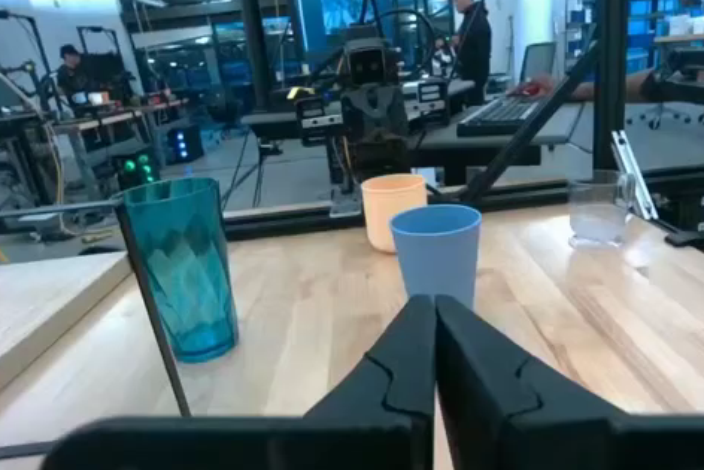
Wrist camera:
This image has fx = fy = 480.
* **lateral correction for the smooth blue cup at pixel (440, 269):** Right 3.2 cm
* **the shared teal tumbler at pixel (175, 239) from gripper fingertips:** 34.5 cm
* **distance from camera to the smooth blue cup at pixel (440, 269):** 40.7 cm
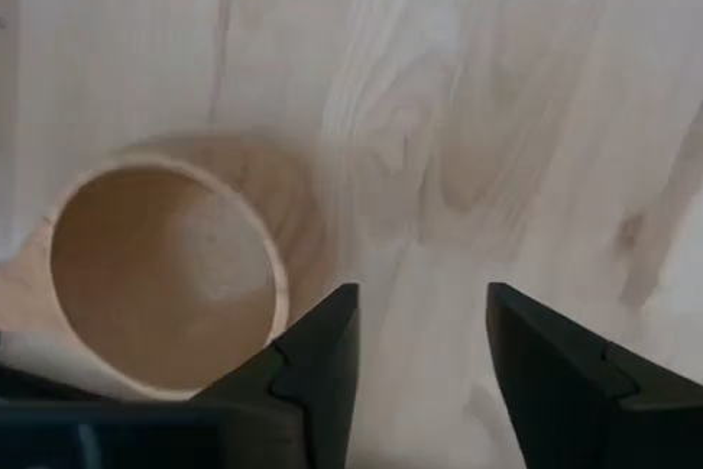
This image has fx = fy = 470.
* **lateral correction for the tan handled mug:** Left 10.5 cm
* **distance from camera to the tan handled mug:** 19.7 cm
